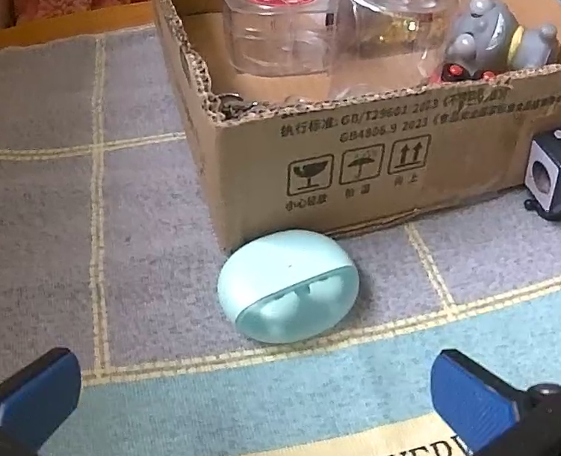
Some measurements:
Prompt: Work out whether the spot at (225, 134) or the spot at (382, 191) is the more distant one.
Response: The spot at (382, 191)

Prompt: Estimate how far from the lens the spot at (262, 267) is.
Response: 22.6 centimetres

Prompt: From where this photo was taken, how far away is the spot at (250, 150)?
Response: 21.1 centimetres

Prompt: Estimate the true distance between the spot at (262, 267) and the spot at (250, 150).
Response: 4.8 centimetres

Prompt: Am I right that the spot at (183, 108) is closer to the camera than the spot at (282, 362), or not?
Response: No

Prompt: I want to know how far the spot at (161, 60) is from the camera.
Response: 37.6 centimetres

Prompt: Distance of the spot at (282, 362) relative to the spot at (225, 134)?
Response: 9.2 centimetres

